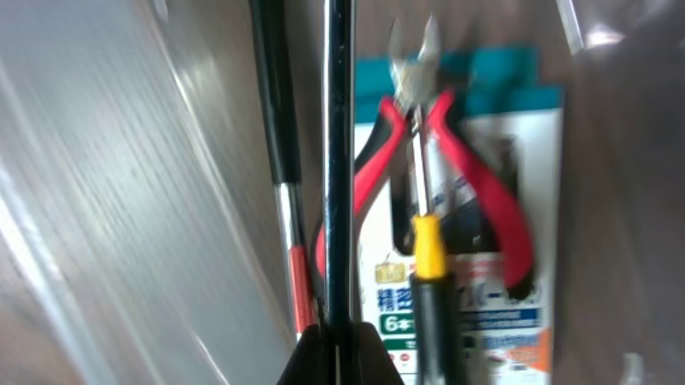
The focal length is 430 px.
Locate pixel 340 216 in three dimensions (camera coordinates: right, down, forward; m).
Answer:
(0.000, 0.005, 0.084)

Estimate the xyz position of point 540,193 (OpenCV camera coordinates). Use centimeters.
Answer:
(7.3, 0.1, 16.0)

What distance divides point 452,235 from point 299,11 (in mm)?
108

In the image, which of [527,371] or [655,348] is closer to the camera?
[527,371]

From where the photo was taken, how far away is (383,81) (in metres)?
0.161

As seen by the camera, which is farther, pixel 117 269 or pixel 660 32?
pixel 117 269

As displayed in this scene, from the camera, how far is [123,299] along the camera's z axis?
0.682 feet

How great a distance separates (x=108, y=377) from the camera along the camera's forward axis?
0.717ft

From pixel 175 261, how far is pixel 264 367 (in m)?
0.068

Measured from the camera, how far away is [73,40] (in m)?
0.183

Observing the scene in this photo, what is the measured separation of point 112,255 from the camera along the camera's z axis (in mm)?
203

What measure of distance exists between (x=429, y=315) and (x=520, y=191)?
2.26 inches

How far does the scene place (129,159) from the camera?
19.3cm

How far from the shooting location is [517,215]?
0.154 m

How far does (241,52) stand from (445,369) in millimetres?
152

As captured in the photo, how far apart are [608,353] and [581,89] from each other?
0.406 feet

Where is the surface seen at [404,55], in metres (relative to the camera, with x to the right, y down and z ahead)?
(0.025, -0.056, 0.178)

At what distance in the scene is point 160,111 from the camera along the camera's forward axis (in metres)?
0.187

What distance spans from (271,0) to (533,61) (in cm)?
10.1

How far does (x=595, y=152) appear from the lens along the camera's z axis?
0.184m
